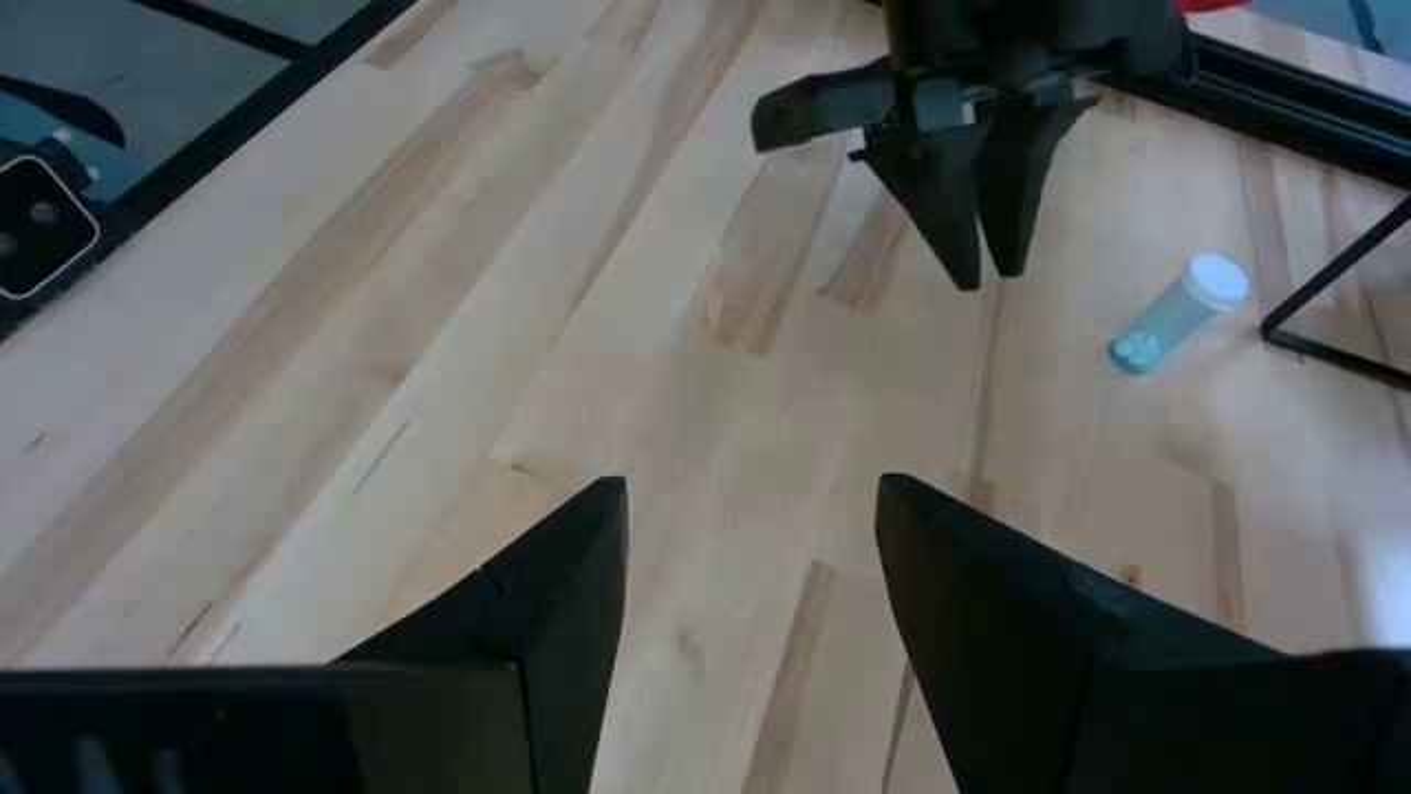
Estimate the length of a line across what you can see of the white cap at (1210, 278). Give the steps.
Real size ≈ 2.6 cm
Endpoints: (1187, 265), (1244, 297)
Size in pixels = √((1244 - 1187)² + (297 - 265)²) = 65 px
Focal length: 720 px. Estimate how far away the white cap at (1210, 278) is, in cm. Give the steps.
Distance = focal length × real size / size in pixels = 720 × 2.6 / 65 = 28.8 cm
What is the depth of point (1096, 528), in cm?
30.1
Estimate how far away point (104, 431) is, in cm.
26.0
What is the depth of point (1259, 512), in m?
0.32
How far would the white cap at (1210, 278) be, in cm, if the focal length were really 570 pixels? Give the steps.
Distance = focal length × real size / size in pixels = 570 × 2.6 / 65 = 22.8 cm
